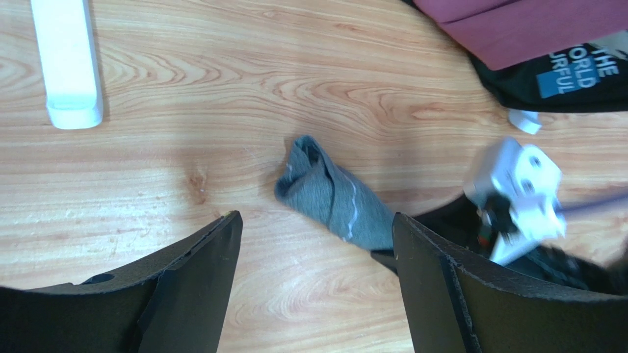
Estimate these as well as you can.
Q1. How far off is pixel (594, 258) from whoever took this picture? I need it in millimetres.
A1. 503 millimetres

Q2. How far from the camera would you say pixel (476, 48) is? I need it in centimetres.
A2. 34.6 centimetres

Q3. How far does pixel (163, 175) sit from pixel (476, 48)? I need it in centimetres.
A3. 34.3 centimetres

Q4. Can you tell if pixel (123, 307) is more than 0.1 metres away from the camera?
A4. Nope

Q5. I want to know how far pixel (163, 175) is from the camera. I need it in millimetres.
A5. 264 millimetres

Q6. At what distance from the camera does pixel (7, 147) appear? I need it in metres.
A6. 0.224 metres

